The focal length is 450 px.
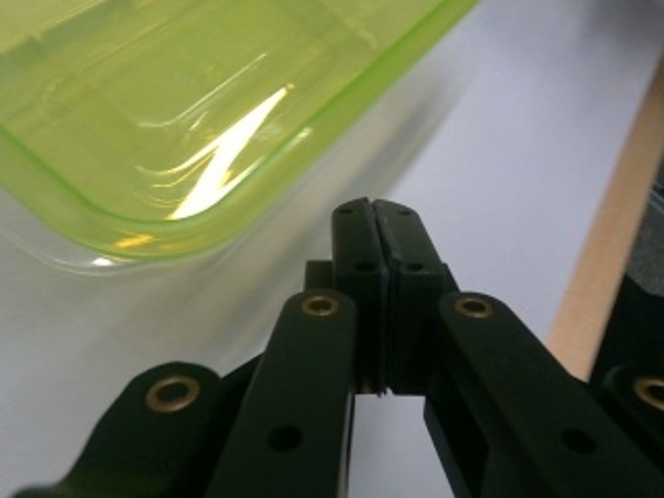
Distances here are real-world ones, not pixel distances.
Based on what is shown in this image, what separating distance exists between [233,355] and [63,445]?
0.043m

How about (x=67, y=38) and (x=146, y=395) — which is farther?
(x=67, y=38)

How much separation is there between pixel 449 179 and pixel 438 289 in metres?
0.096

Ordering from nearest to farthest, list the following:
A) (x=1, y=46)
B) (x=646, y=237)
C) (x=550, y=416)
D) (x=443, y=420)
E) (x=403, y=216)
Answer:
1. (x=550, y=416)
2. (x=443, y=420)
3. (x=403, y=216)
4. (x=1, y=46)
5. (x=646, y=237)

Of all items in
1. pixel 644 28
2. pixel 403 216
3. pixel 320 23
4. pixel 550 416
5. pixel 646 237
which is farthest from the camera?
pixel 646 237

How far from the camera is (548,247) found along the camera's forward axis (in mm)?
171

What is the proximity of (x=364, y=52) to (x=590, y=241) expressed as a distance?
128 mm

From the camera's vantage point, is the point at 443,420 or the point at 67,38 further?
the point at 67,38

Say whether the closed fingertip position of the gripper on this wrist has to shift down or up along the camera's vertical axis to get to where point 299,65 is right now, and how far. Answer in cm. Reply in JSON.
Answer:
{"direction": "up", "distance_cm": 6.4}

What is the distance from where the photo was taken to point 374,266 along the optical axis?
0.085 m

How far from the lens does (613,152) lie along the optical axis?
0.205 metres

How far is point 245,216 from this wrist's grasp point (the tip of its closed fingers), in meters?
0.045

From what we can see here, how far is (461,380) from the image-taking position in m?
0.066

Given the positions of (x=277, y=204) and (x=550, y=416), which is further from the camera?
(x=277, y=204)

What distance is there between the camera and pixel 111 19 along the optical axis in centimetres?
15.2

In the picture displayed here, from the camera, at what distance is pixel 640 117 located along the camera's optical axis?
0.790ft

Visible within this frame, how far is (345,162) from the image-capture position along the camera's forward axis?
156mm

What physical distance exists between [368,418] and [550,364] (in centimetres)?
7.4

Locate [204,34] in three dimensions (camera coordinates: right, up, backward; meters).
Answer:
(-0.045, 0.076, -0.160)

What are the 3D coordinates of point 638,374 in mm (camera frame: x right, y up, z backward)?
(43, -18, -62)

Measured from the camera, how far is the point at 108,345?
4.50 inches

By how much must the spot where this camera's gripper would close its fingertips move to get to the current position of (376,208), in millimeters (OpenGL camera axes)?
(4, 6, -5)

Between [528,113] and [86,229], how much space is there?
0.587 feet

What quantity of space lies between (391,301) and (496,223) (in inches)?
3.93

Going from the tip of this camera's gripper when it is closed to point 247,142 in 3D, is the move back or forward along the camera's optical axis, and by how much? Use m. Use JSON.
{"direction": "forward", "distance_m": 0.041}

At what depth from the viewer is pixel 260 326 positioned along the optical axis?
5.01 inches

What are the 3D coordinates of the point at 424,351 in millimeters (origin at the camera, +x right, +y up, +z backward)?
(17, -19, -83)
